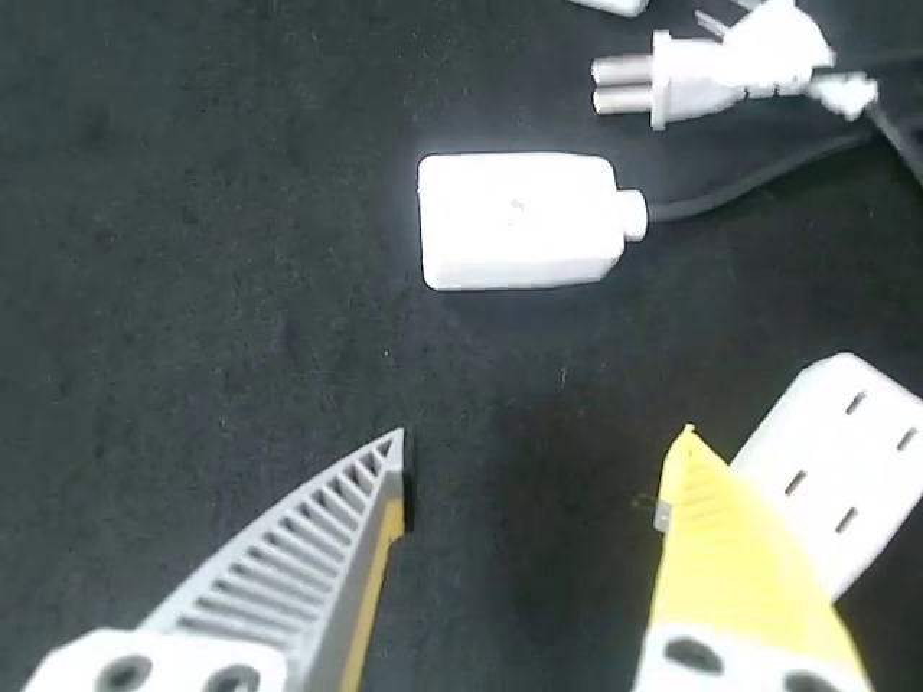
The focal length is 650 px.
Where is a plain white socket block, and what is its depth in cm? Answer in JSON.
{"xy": [518, 221], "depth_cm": 15.7}
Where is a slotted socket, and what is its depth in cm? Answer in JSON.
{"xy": [853, 446], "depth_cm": 13.7}
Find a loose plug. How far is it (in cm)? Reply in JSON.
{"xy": [707, 74], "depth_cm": 17.0}
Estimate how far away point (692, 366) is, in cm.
16.3
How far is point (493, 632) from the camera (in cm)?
15.2
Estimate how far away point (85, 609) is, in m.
0.165
